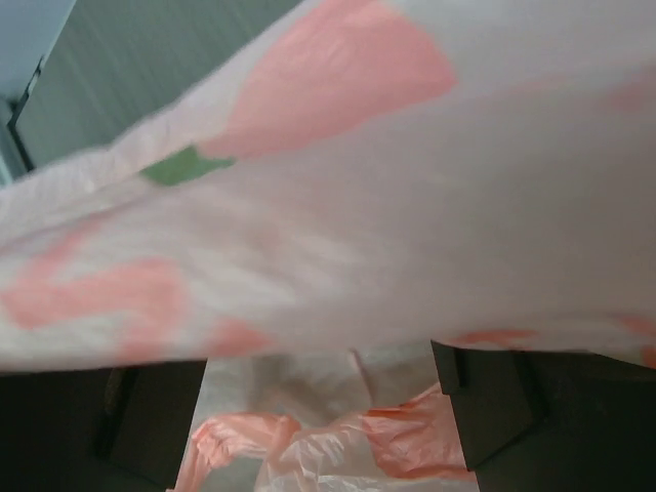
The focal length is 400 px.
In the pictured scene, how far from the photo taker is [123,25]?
0.269 meters

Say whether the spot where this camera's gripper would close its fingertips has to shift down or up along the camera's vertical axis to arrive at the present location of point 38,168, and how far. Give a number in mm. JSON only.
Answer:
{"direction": "up", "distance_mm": 84}

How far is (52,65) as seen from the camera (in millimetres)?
314

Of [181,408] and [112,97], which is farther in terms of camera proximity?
[112,97]

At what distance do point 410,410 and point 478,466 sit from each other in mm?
68

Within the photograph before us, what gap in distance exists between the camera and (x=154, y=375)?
9.8cm

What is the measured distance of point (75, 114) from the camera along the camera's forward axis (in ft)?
1.001

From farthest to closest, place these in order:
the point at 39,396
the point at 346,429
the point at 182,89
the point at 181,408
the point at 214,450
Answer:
the point at 182,89 > the point at 214,450 > the point at 346,429 > the point at 181,408 > the point at 39,396

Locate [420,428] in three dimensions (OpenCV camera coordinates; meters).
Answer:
(0.038, 0.076, 0.166)

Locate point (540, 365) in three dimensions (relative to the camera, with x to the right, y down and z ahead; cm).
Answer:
(4.1, 2.3, 7.7)

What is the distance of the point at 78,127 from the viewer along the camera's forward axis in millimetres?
304

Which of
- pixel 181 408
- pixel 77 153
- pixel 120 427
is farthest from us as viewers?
pixel 77 153

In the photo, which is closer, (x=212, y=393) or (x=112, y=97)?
(x=212, y=393)

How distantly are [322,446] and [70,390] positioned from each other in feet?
0.443

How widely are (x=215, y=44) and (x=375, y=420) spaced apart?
0.218m

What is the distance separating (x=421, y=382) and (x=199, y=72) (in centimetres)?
21.4

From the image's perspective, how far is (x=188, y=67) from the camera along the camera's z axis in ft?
0.796

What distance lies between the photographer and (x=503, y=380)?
0.089 m

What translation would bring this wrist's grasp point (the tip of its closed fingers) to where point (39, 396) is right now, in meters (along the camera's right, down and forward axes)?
(-0.041, 0.005, -0.089)

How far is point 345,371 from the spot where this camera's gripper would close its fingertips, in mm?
70

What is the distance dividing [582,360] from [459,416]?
0.051 m

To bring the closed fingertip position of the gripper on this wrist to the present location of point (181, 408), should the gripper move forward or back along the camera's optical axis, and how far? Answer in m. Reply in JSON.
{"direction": "back", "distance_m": 0.034}

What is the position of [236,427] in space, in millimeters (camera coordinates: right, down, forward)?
(-48, 94, 205)

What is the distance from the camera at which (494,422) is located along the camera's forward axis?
0.308 ft

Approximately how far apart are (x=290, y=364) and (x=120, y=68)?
231mm

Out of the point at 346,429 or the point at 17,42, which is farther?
the point at 17,42

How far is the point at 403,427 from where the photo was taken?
16.8 centimetres
